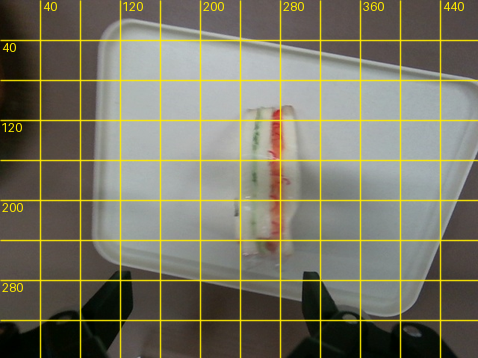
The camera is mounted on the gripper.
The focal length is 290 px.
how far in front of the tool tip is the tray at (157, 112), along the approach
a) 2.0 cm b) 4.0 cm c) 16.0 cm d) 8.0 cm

c

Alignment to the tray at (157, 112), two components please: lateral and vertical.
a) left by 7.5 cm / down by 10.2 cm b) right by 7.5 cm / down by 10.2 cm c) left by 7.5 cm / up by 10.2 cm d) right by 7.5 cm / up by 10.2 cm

c

